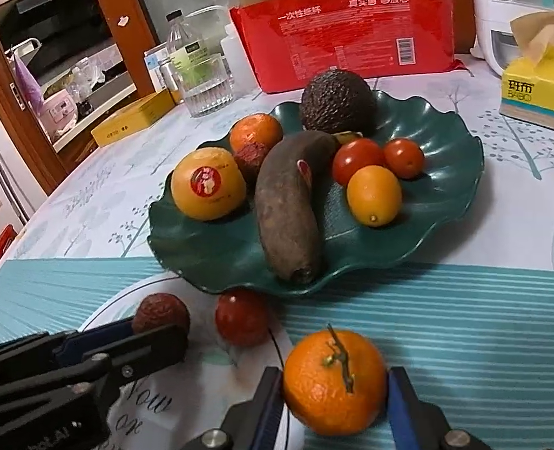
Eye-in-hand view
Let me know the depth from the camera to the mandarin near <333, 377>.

Its depth is about 3.9 in.

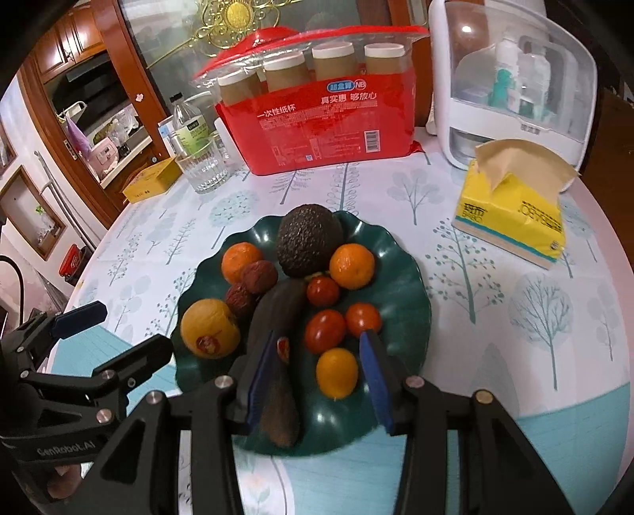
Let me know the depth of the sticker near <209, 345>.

Its depth is about 7.0 in.

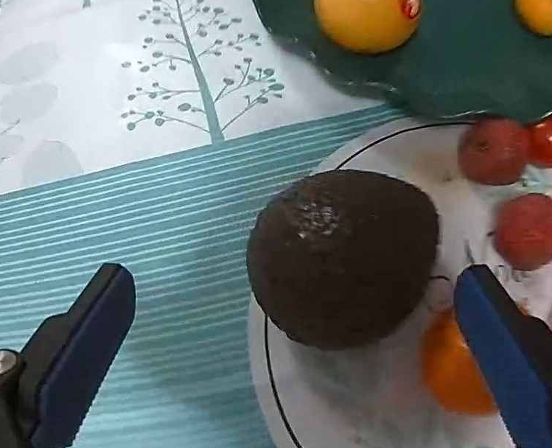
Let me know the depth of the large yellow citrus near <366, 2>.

Its depth is about 7.4 in.

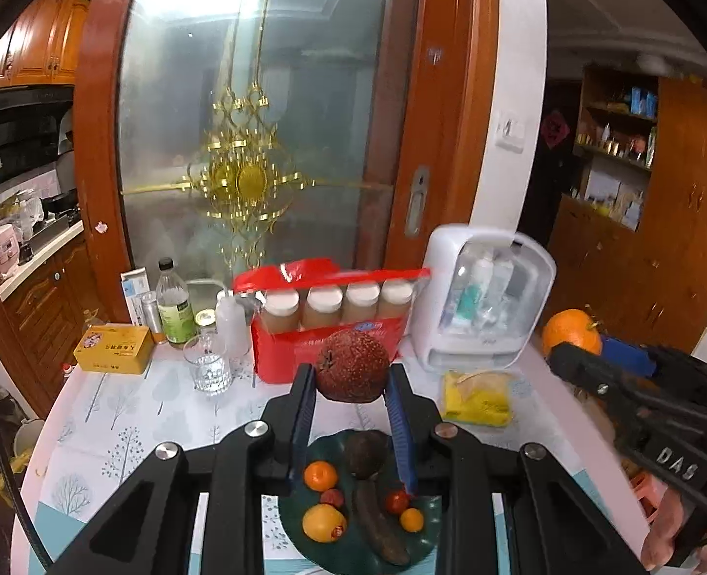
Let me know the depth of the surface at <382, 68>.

Its depth is about 19.4 in.

